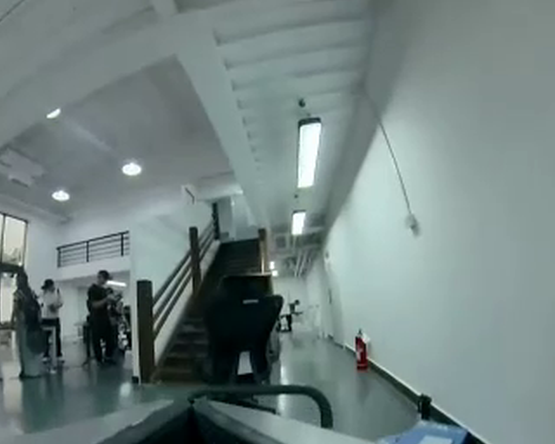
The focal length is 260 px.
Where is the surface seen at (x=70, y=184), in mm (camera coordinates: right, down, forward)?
(-5722, -1326, 6015)

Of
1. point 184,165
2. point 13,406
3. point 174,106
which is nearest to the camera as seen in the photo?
point 13,406

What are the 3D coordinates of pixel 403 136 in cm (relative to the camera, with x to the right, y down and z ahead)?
(84.5, -57.8, 177.8)

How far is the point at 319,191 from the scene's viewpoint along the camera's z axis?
13.641 feet

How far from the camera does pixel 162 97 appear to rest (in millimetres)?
4576

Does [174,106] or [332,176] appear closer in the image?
[332,176]

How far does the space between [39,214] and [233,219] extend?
18.059ft

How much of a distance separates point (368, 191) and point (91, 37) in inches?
100.11

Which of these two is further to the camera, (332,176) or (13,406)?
(332,176)

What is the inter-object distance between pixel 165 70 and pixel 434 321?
4.964 metres

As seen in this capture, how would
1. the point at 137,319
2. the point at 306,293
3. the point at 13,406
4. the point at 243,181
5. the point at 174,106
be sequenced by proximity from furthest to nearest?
1. the point at 306,293
2. the point at 174,106
3. the point at 243,181
4. the point at 137,319
5. the point at 13,406

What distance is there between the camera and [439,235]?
4.970ft

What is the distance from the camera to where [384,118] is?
200.2 centimetres

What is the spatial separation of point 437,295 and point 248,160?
2.031 meters

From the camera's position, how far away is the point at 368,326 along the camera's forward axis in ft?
9.791

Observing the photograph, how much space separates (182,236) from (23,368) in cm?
334.8

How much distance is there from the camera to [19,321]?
213.6 centimetres

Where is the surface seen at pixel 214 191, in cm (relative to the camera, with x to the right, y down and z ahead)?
(-176.9, -90.2, 744.5)

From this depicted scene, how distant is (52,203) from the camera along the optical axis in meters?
5.642

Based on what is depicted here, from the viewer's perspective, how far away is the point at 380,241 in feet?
8.155

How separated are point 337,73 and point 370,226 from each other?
1421 mm

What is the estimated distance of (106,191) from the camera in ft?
21.699

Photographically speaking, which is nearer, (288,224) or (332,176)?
(332,176)
